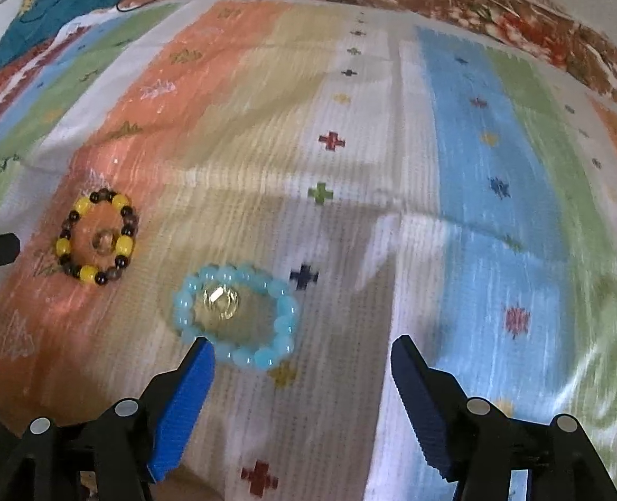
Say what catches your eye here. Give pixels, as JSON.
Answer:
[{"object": "pale blue bracelet", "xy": [237, 320]}]

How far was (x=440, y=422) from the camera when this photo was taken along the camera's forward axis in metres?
0.07

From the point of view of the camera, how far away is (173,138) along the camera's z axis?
0.24m

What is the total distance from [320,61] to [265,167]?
0.559ft

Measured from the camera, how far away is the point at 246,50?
316mm

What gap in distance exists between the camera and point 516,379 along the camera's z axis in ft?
0.52

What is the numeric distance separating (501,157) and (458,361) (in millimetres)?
192

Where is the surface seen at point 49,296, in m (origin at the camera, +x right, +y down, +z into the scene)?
(-0.182, 0.030, 0.174)

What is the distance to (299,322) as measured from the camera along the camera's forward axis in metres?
0.17

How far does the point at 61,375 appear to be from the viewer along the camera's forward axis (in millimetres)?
150

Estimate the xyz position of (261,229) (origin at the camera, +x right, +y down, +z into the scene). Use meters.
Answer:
(-0.029, -0.013, 0.201)

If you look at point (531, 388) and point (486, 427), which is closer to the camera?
point (486, 427)

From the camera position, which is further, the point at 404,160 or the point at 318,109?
the point at 318,109

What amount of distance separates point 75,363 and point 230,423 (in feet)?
0.35

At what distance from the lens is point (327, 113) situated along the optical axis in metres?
0.26

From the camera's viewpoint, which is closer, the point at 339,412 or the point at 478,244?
the point at 339,412

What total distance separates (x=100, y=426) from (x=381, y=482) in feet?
0.43

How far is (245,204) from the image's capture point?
210 millimetres
